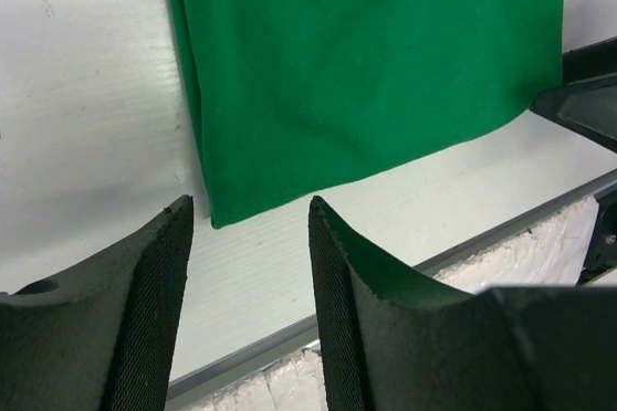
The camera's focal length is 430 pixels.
The side-to-side move that centers the gripper on the green cloth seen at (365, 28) is 52 mm to the right.
Along the tool axis, the green cloth sits beyond the tool tip by 92 mm.
